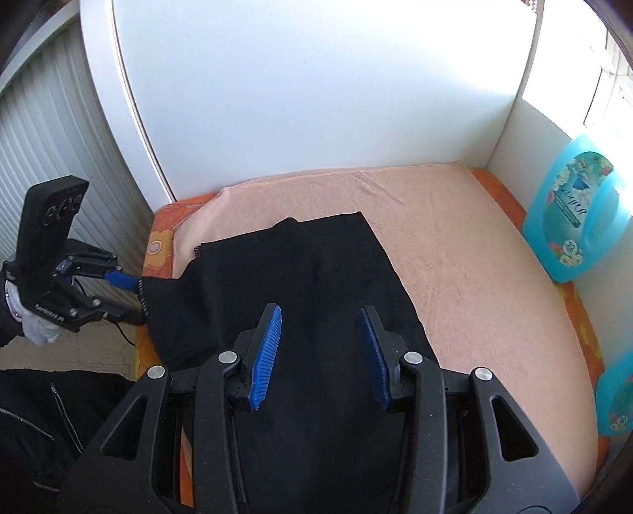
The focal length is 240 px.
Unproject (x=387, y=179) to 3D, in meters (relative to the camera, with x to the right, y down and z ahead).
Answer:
(0.104, -0.108, 0.350)

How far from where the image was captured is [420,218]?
305mm

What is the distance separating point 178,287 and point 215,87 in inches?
8.64

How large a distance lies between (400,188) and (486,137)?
0.251 meters

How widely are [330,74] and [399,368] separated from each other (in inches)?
11.57

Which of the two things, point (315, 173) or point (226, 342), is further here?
point (315, 173)

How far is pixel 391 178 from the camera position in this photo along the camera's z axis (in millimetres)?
352

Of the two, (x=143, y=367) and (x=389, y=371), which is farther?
(x=143, y=367)

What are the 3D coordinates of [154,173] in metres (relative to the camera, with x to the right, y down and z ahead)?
(-0.227, -0.106, 0.269)

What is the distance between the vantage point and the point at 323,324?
0.205 metres

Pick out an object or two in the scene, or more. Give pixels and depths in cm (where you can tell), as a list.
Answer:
- white wall [317, 99]: 25.7 cm
- window wall [557, 118]
- pants [309, 285]: 23.0 cm

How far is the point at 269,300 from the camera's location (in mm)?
217

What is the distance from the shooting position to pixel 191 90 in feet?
0.658

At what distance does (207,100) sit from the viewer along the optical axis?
0.712 ft

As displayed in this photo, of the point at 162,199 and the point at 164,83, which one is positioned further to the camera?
the point at 162,199

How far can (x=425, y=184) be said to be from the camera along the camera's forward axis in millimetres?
353

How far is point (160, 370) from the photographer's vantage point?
2.46 inches

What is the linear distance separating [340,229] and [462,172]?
1.006 feet
